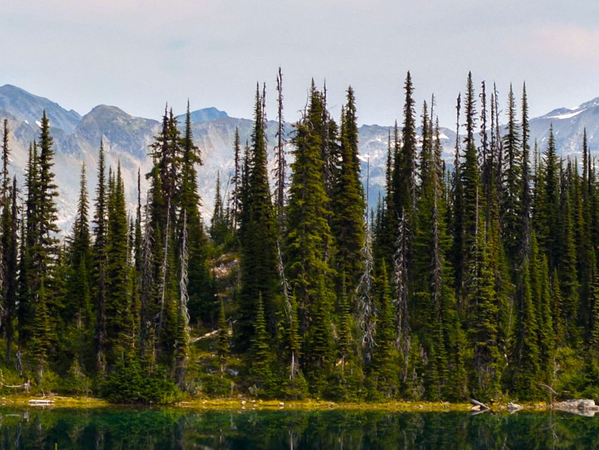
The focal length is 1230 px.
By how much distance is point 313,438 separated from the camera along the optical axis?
79.3 metres

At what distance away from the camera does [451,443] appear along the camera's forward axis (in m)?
78.3

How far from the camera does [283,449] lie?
73.6m

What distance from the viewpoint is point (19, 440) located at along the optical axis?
74.4 metres

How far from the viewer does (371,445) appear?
2989 inches
